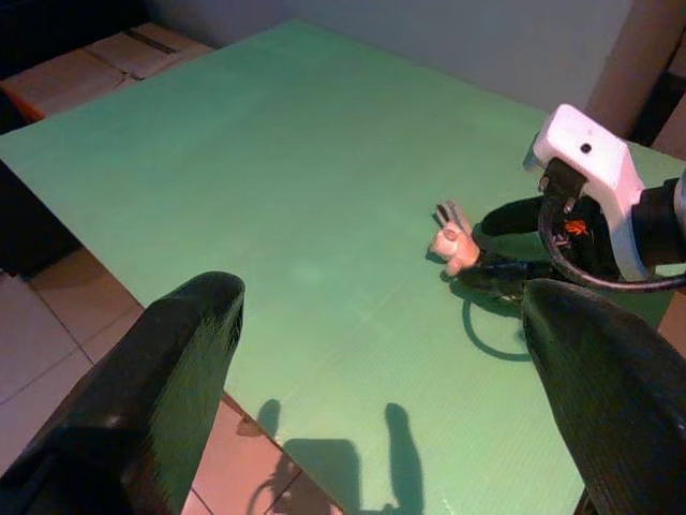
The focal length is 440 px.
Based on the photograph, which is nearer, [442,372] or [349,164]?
[442,372]

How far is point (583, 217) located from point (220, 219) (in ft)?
0.926

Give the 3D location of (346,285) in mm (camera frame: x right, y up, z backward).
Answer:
(2, -19, -340)

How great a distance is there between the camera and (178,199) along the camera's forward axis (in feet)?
1.323

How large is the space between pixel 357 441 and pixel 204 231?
217 millimetres

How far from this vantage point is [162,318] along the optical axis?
2.84 inches

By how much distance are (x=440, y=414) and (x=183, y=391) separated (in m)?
0.238

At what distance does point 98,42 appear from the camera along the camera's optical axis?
84.9 centimetres

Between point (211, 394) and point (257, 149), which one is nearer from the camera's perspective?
point (211, 394)

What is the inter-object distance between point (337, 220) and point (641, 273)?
228 mm

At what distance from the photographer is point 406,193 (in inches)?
15.97

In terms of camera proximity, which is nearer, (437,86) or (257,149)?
(257,149)

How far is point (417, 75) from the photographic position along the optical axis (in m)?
0.550

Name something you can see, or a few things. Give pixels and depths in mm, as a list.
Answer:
- charm (455, 241): 338 mm

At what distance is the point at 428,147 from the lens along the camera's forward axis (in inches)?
17.78

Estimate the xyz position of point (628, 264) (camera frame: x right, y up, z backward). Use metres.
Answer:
(0.153, -0.001, -0.234)

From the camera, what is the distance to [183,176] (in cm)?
42.3

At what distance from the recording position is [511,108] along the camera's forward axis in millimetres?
502
